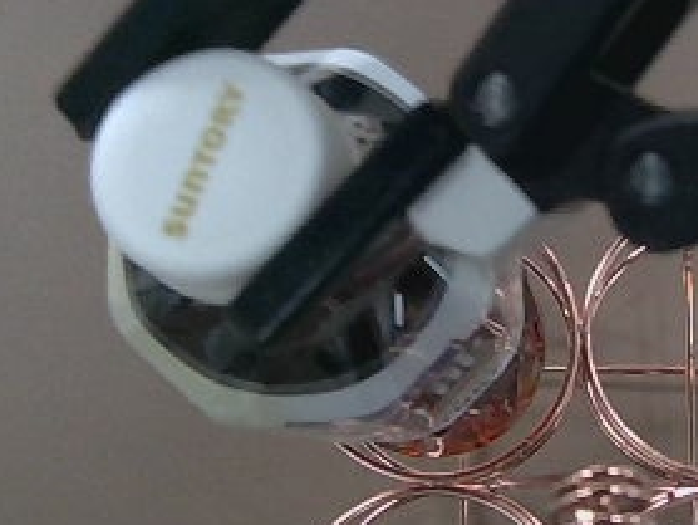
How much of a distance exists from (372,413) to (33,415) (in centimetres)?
28.5

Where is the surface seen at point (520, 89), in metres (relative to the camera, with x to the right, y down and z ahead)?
(0.021, -0.022, 0.144)

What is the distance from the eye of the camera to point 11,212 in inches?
19.63

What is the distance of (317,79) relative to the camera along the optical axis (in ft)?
0.74

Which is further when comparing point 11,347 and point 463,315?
point 11,347

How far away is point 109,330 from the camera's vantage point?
19.07 inches

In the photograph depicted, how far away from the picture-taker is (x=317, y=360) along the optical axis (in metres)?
0.22

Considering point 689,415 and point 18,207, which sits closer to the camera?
point 689,415

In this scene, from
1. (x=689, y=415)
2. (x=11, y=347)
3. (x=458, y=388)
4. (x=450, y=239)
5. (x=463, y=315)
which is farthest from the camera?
(x=11, y=347)

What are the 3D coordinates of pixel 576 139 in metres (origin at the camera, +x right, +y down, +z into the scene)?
(0.029, -0.016, 0.149)

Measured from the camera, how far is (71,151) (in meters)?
0.50

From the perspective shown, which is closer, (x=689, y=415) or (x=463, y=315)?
(x=463, y=315)

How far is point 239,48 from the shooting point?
7.03 inches

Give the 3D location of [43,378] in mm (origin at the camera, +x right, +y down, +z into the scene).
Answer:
(-119, 46, 482)

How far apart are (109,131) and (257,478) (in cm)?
30.7

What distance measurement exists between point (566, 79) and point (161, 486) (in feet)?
1.17

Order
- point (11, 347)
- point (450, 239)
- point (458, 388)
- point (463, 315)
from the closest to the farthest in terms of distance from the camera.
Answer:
point (450, 239) < point (463, 315) < point (458, 388) < point (11, 347)

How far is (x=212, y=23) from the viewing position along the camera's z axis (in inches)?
6.89

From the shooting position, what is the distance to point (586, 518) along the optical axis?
352mm

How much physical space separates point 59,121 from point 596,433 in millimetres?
256

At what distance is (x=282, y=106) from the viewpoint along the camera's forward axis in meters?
0.17

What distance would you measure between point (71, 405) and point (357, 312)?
302 millimetres

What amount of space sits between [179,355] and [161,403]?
255mm
